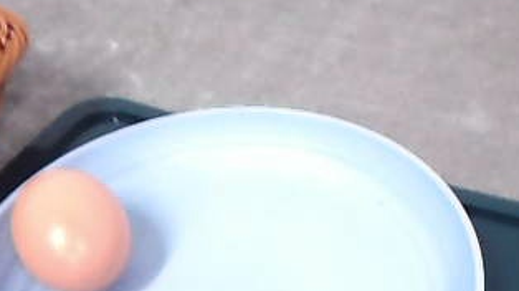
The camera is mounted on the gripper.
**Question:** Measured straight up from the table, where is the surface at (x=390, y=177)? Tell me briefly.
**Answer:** Relative to the table, the height of the surface at (x=390, y=177) is 0.9 inches.

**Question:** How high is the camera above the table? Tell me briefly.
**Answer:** The lens's height over the table is 9.6 inches.

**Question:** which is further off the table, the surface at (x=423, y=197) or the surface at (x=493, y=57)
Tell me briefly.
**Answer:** Of the surface at (x=423, y=197) and the surface at (x=493, y=57), the surface at (x=423, y=197) is higher.

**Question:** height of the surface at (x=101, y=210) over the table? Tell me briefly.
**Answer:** Relative to the table, the height of the surface at (x=101, y=210) is 1.7 inches.

